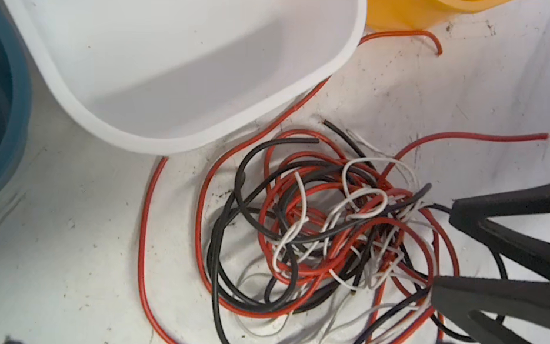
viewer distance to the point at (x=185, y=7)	23.0 cm.
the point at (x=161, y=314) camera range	21.0 cm.
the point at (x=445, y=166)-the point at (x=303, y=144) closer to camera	The point at (x=303, y=144).
